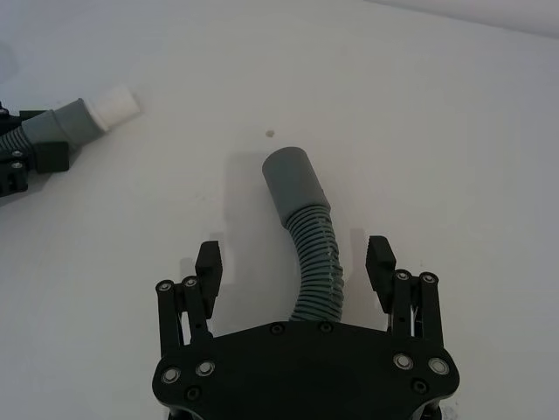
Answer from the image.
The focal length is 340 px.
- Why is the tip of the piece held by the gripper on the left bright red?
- The tip of that piece isn't red; it is white.
- What's the range from the camera to the point at (504,386)? [cm] No need to be exact.
- ~15 cm
- Estimate how far from the lens the white sleeve at (119,102) is. [cm] No need to be exact.
- ~22 cm
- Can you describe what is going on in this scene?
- A black two-fingered gripper is positioned over a pale surface, with a grey ribbed hose ending in a smooth cuff between its open fingers. At the left edge, another black gripper holds a similar grey hose with a pale cylindrical end. The rest of the surface is mostly bare, apart from a small dark spot.
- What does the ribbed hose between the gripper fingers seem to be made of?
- Flexible plastic or rubber
